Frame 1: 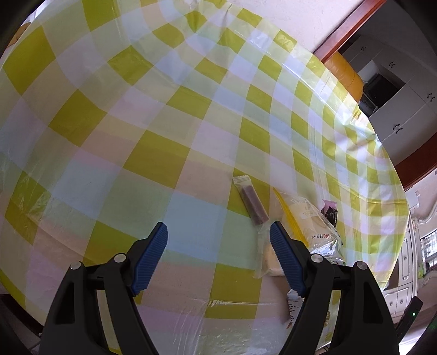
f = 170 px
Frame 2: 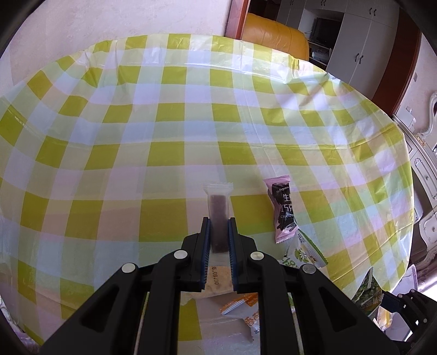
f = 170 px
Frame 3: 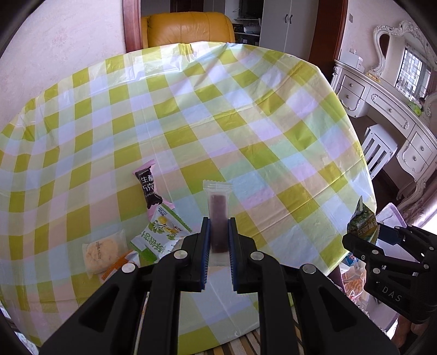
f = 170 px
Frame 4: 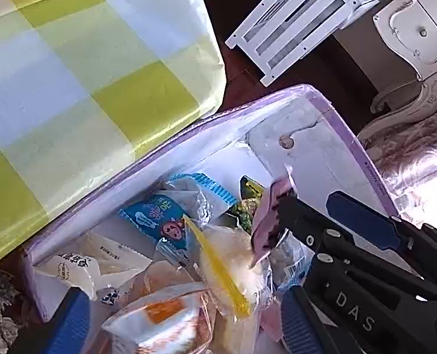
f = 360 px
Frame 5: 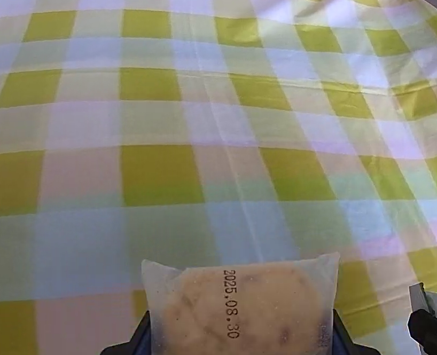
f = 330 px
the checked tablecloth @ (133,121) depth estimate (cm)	25.9
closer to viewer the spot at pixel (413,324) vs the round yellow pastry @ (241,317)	round yellow pastry @ (241,317)
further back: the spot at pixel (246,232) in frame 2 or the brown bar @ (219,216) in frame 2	spot at pixel (246,232) in frame 2
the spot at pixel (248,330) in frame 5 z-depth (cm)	10.6
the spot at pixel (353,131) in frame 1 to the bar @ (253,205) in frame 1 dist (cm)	50.7
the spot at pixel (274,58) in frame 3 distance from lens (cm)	33.8
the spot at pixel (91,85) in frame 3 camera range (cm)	31.2
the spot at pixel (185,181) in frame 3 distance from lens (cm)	25.6
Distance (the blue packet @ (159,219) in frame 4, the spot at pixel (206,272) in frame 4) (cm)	5.9
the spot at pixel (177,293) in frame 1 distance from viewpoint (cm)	11.6
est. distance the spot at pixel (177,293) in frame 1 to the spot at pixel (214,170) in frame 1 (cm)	13.3
